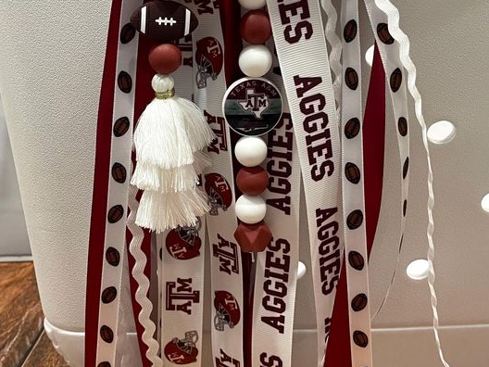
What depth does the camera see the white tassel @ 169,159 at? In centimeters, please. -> 33.0 centimeters.
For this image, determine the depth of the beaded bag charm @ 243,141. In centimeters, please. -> 34.7 centimeters.
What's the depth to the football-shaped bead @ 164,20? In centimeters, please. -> 33.3 centimeters.
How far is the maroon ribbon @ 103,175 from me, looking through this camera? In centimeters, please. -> 36.0 centimeters.
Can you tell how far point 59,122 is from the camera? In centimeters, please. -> 37.5 centimeters.
